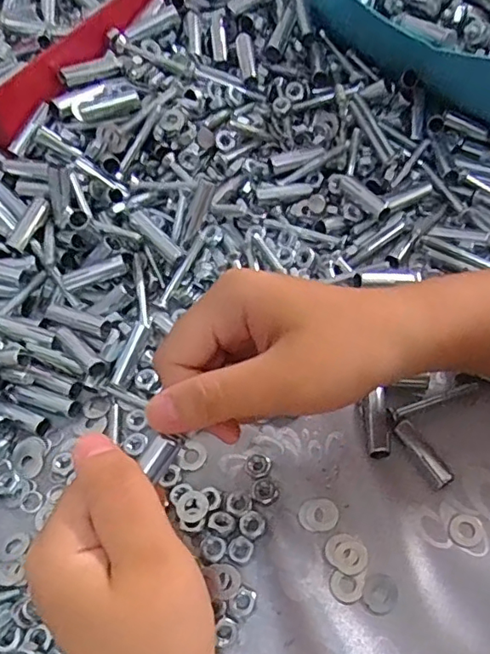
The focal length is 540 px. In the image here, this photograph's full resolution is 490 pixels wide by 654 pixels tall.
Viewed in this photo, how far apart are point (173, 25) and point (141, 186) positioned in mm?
127

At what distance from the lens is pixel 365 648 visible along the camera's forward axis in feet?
0.742

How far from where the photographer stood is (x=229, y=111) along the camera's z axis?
403 mm

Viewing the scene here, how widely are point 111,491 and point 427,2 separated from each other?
14.12 inches

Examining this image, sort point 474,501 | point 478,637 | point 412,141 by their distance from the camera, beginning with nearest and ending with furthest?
point 478,637
point 474,501
point 412,141

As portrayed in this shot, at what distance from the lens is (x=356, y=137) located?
38.2 cm

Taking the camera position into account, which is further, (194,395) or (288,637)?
(288,637)

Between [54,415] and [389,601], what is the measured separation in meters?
0.210

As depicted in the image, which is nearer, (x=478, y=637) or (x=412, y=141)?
(x=478, y=637)

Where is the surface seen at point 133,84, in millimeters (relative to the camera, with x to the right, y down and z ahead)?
(-71, -159, 401)

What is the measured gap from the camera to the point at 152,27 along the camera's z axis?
16.63 inches

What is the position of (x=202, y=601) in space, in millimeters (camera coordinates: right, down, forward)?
(-15, 100, 187)

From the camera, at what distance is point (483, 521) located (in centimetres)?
25.3

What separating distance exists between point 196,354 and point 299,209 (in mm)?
193

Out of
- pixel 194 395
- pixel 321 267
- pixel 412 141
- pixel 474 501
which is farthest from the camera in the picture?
pixel 412 141

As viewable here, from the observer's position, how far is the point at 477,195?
1.208 ft

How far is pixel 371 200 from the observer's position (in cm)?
35.2

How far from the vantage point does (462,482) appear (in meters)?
0.266

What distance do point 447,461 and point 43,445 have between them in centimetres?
22.3

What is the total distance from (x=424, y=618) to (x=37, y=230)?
1.084ft

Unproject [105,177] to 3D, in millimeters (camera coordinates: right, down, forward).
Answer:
(-89, -94, 386)

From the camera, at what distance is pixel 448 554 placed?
0.245 metres

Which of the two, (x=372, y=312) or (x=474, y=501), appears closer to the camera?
(x=372, y=312)
